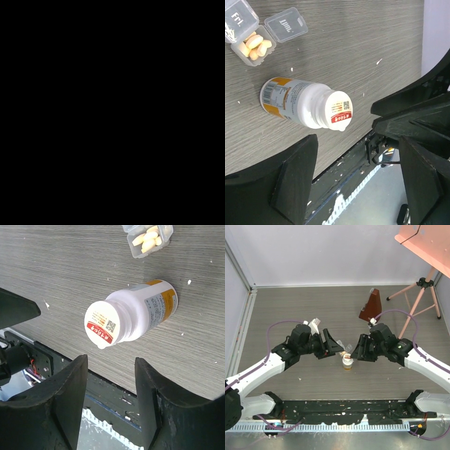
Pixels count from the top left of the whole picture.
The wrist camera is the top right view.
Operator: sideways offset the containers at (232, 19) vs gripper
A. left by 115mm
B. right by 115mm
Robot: A.
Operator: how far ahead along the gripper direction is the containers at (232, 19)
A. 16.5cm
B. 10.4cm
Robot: B.
